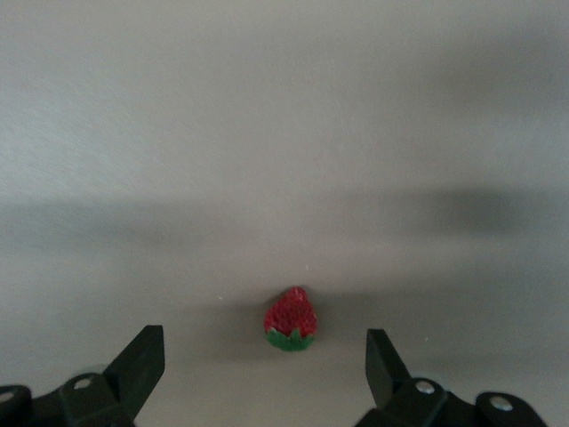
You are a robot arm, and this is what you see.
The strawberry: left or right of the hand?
Right.
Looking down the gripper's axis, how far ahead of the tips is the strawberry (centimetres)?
About 3.6 centimetres.
